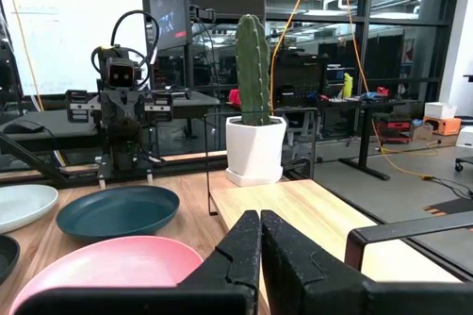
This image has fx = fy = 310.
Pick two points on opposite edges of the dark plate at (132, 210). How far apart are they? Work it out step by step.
True span ≈ 19.3 cm
Edges: (56, 220), (178, 205)
Span in pixels = √((178 - 56)² + (220 - 205)²) = 123 px
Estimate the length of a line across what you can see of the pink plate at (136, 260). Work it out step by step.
True span ≈ 19.8 cm
Edges: (24, 288), (194, 251)
Span in pixels = √((194 - 24)² + (288 - 251)²) = 174 px
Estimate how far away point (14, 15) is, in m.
2.967
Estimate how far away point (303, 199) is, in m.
0.519
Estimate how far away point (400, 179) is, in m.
3.069
